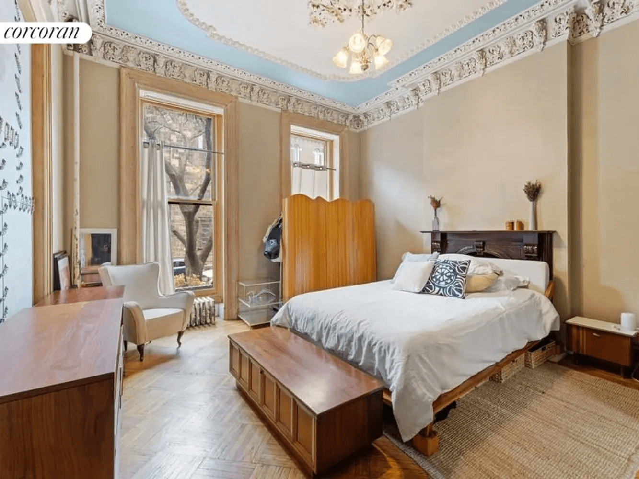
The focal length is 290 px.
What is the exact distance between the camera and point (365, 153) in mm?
5387

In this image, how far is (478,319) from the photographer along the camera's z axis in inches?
81.8

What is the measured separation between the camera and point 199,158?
4.09 metres

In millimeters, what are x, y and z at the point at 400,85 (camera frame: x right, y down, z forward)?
(1200, -2292, 4282)

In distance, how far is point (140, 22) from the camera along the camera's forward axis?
307 cm

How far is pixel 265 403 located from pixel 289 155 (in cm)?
357

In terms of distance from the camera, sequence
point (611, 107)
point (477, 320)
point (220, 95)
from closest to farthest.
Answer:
point (477, 320) < point (611, 107) < point (220, 95)

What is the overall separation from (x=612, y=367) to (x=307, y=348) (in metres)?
2.84

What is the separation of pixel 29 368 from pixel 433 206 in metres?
4.06

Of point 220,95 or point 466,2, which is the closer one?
point 466,2

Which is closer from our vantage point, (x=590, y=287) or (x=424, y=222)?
(x=590, y=287)

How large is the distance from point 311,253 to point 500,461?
2991mm

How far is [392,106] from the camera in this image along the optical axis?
475 cm

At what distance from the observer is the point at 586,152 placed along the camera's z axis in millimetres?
2823

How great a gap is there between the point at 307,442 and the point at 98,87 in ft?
13.2

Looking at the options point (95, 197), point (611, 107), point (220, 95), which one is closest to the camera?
point (611, 107)

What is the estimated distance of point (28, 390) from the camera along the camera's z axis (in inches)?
29.2

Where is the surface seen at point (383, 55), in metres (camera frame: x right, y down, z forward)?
(0.55, -1.57, 2.48)

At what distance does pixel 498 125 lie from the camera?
3337mm

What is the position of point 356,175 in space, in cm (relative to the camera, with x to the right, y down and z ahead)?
(72, -122, 551)

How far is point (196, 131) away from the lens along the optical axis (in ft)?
13.3

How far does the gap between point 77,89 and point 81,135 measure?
45cm

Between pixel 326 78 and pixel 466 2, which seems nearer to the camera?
pixel 466 2
